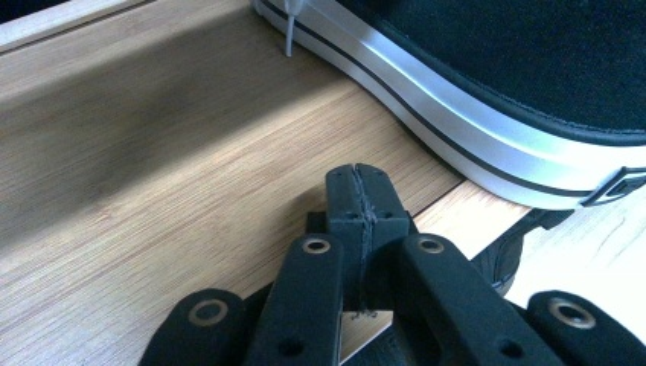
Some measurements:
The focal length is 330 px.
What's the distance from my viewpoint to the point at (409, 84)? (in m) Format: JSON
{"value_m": 0.114}

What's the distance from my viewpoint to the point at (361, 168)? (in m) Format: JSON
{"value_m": 0.097}

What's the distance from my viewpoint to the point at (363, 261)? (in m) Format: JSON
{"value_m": 0.079}

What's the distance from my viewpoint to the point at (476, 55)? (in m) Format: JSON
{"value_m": 0.098}

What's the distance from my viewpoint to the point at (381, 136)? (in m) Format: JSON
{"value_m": 0.130}

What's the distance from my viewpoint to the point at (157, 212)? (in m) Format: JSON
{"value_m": 0.117}

